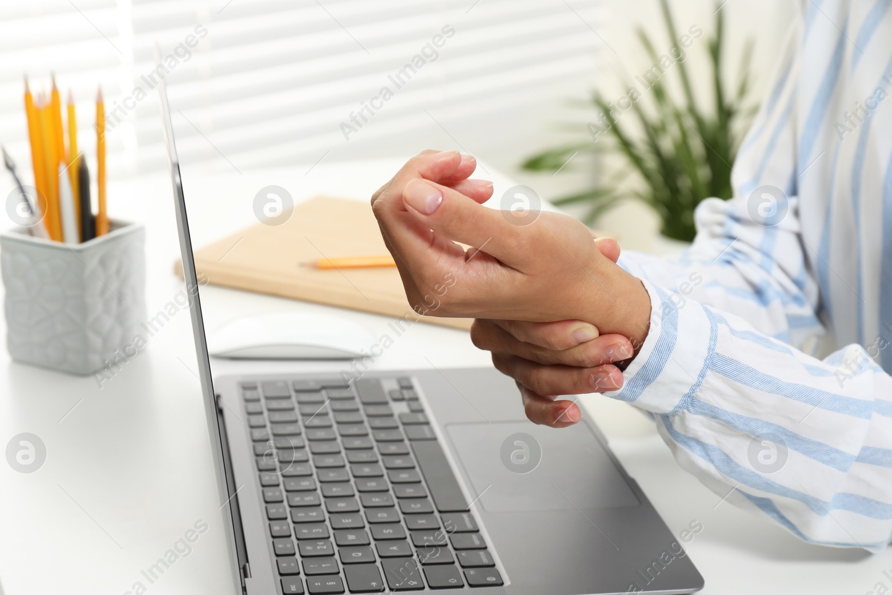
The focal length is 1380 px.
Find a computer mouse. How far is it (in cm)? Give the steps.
Location: (290, 338)
Endpoints: (207, 339), (373, 338)
Apparent size = sqrt((373 - 207)^2 + (339 - 338)^2) = 166 px
Actual size ≈ 11.4 cm
Depth = focal length * actual size / apparent size = 1380 * 11.4 / 166 = 94.8 cm
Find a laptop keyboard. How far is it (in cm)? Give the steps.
Location: (359, 491)
Endpoints: (252, 382), (458, 588)
Apparent size = sqrt((458 - 252)^2 + (588 - 382)^2) = 291 px
Actual size ≈ 16.2 cm
Depth = focal length * actual size / apparent size = 1380 * 16.2 / 291 = 76.8 cm
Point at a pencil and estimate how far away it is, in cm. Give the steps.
Location: (36, 154)
Endpoints: (24, 75), (47, 232)
Apparent size = sqrt((47 - 24)^2 + (232 - 75)^2) = 159 px
Actual size ≈ 10.2 cm
Depth = focal length * actual size / apparent size = 1380 * 10.2 / 159 = 88.5 cm
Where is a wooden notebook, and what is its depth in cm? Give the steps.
Location: (308, 244)
Endpoints: (178, 262), (471, 321)
Apparent size = sqrt((471 - 178)^2 + (321 - 262)^2) = 299 px
Actual size ≈ 23.2 cm
Depth = focal length * actual size / apparent size = 1380 * 23.2 / 299 = 107.1 cm
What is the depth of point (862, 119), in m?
0.945
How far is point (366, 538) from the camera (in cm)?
72.7
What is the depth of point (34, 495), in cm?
77.9
